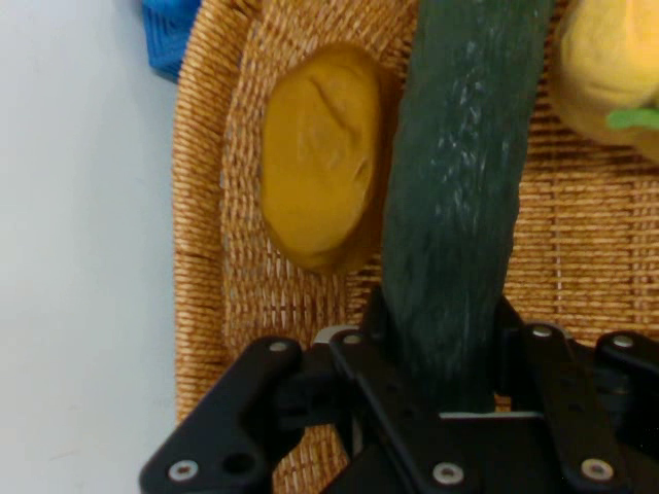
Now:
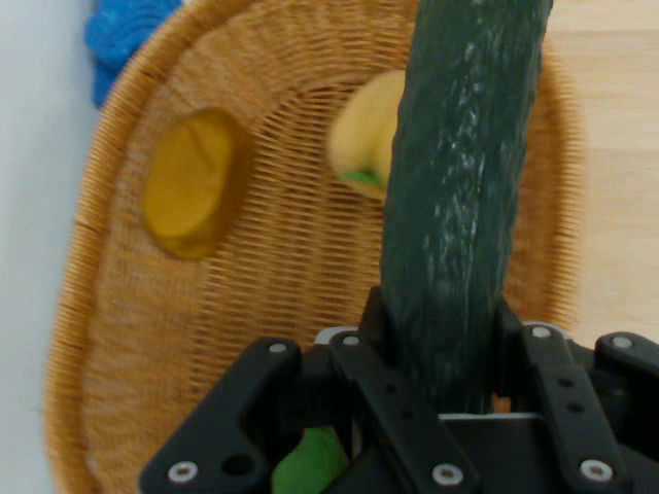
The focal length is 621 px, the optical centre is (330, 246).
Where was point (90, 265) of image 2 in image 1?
[206, 308]
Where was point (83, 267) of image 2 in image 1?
[198, 313]
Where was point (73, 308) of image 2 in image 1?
[195, 374]
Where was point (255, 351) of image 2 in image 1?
on the gripper
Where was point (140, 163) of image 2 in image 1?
[243, 144]
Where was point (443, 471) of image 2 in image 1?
on the gripper
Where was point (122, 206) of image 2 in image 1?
[230, 212]
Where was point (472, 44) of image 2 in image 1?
moved
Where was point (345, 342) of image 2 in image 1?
on the gripper
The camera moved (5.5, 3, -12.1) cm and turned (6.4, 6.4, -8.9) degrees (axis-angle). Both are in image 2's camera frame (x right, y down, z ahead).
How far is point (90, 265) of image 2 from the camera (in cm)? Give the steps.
Match in image 1: (206, 308)
Lens distortion: small
With the camera's turn undone = (206, 308) rotated by (-6.4, -6.4, 8.9) degrees = (115, 355)
Parallax in y = 355 - 265 = 90 px
Pixels from centre = 355 - 246 = 109 px
Depth = (focal length × move down - pixels from centre × move ahead) / parallax = (621 × 3 - 109 × (-12.1)) / 90 = (1863 - (-1318.9)) / 90 = 3181.9 / 90 = 35.4 cm
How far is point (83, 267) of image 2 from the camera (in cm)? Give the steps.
Match in image 1: (198, 313)
Lens distortion: small
With the camera's turn undone = (198, 313) rotated by (-6.4, -6.4, 8.9) degrees = (106, 359)
Parallax in y = 359 - 267 = 92 px
Pixels from centre = 359 - 246 = 113 px
Depth = (focal length × move down - pixels from centre × move ahead) / parallax = (621 × 3 - 113 × (-12.1)) / 92 = (1863 - (-1367.3)) / 92 = 3230.3 / 92 = 35.1 cm
